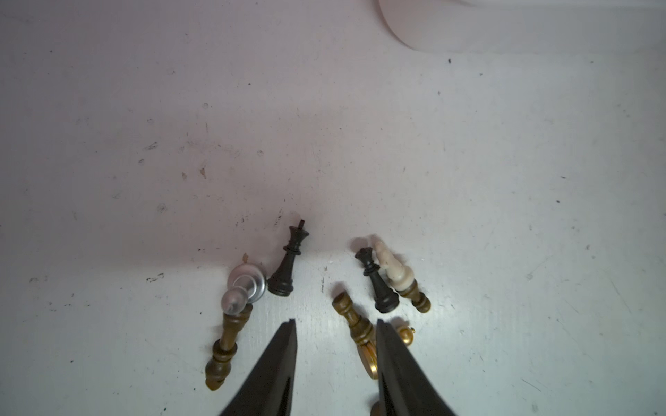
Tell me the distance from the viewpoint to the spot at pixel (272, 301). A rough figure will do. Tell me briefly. Depth: 16 centimetres.
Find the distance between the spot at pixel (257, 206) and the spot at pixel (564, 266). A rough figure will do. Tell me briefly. About 24 centimetres.
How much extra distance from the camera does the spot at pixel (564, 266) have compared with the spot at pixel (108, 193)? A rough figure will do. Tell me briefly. Around 3 centimetres deeper.
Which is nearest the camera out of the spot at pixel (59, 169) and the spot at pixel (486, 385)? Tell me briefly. Going with the spot at pixel (59, 169).
